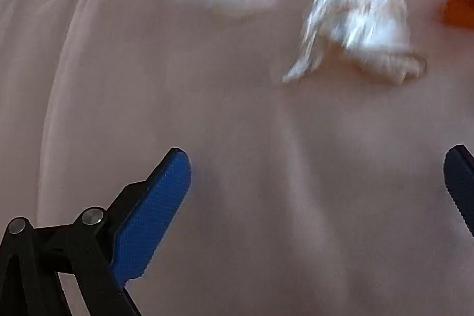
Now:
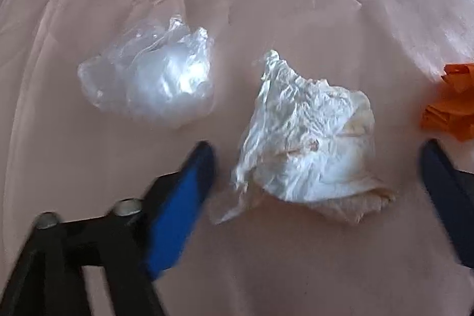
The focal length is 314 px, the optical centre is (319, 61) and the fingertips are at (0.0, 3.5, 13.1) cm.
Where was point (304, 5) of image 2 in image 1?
out of view
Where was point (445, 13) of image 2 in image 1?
out of view
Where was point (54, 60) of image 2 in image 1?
out of view
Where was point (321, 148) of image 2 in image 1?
[372, 11]
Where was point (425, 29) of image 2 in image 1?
out of view
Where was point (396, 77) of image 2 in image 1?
out of view
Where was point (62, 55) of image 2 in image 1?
out of view
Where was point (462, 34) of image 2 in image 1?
out of view
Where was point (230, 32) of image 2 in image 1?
out of view
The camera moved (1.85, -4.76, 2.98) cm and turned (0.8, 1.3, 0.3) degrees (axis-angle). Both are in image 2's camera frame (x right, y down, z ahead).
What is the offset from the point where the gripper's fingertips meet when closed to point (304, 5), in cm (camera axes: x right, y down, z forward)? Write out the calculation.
Same point in image 1: out of view, so can't triangulate
Depth by eye ≈ 16.6 cm
Right of the camera = (x - centre x) · depth / focal length = (304 - 319) · 16.6 / 314 = -0.8 cm
Down from the camera = (y - centre y) · depth / focal length = (5 - 61) · 16.6 / 314 = -3.0 cm
Offset = (right, down, depth) - fingertips = (-0.8, -3.0, 16.6) - (0.0, 3.5, 13.1) = (-0.8, -6.5, 3.5) cm
Would closing now pinch that exact spot? no
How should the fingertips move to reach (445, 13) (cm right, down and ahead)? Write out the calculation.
Same point in image 1: out of view, so can't triangulate
Depth by eye ≈ 16.6 cm
Right of the camera ≈ 7.2 cm
Down from the camera ≈ -2.7 cm
Offset = (right, down, depth) - fingertips = (7.2, -2.7, 16.6) - (0.0, 3.5, 13.1) = (7.2, -6.2, 3.5) cm
Would closing now pinch that exact spot? no
